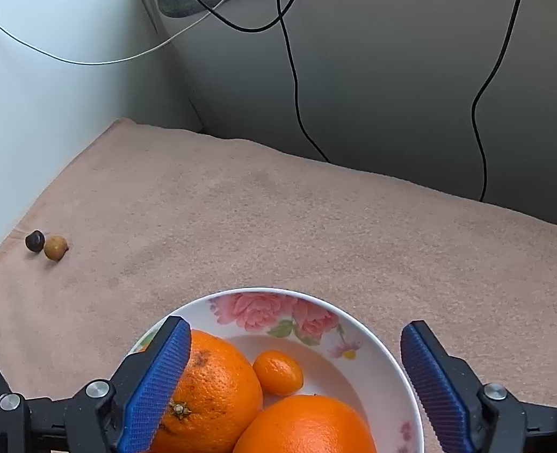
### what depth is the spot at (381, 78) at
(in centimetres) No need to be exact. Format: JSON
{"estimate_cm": 32}

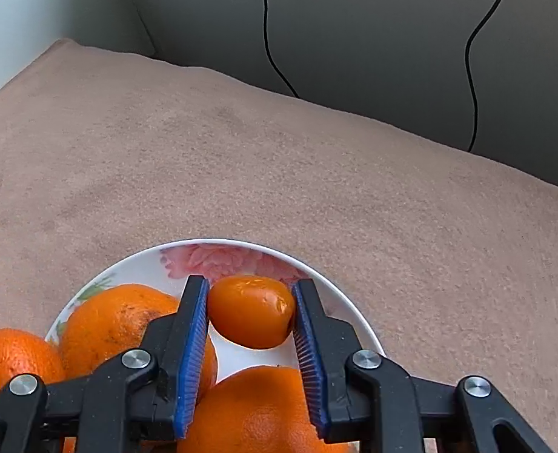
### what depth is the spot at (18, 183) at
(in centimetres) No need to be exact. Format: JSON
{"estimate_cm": 28}

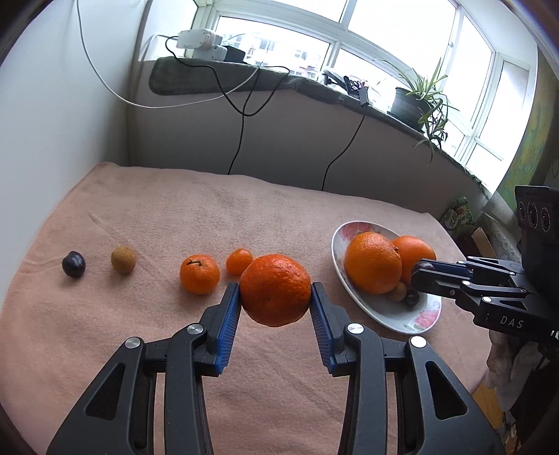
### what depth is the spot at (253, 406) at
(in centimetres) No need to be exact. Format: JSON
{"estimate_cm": 12}

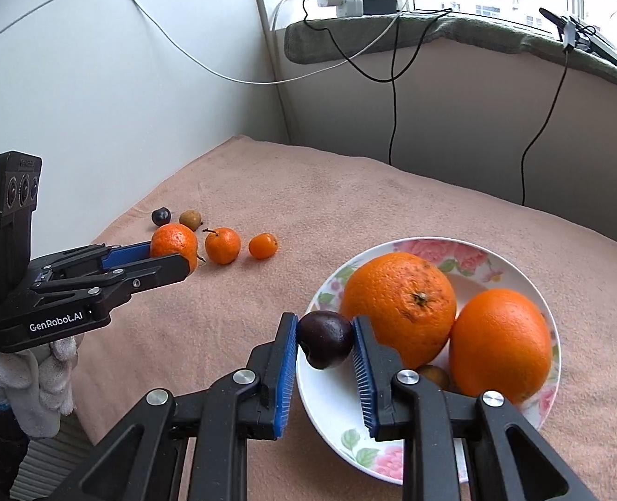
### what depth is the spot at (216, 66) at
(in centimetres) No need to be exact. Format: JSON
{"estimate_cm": 41}

